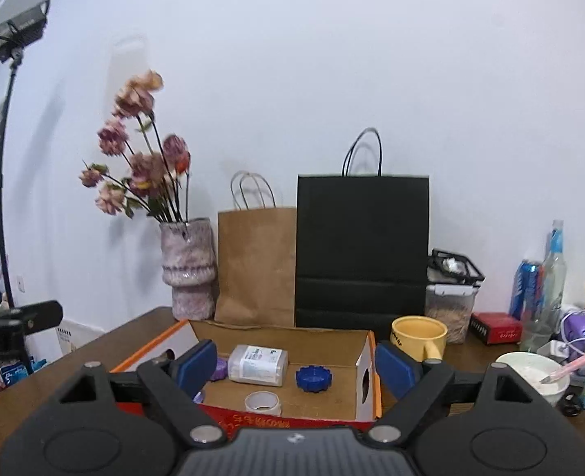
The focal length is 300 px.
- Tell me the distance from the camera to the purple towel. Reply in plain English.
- I don't see the purple towel anywhere in the frame.
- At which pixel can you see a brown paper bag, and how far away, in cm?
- 254,264, 66.4 cm
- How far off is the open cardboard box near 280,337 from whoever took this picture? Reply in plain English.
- Its depth is about 48.9 cm.
